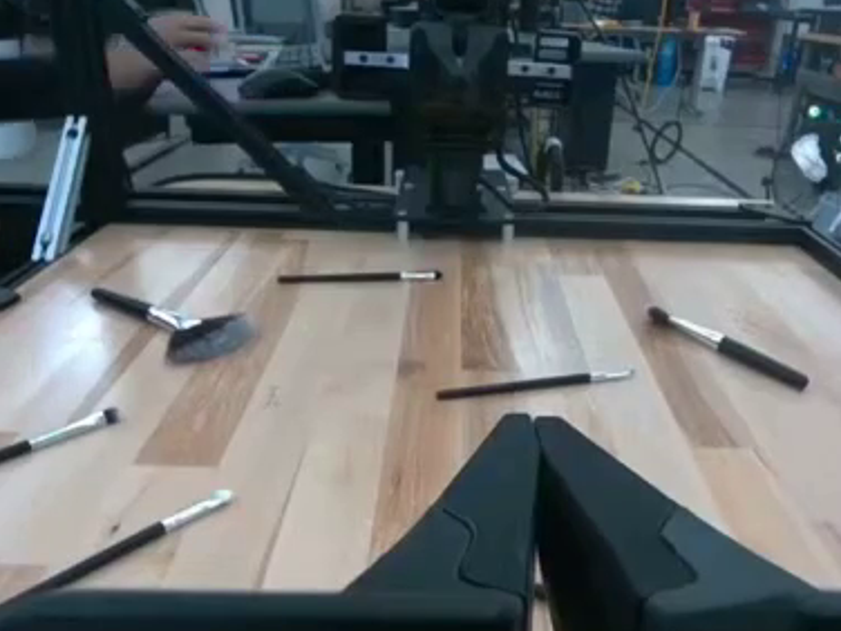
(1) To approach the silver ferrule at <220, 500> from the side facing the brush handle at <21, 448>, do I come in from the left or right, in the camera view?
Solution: left
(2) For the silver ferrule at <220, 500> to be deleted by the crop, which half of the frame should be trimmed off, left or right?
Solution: left
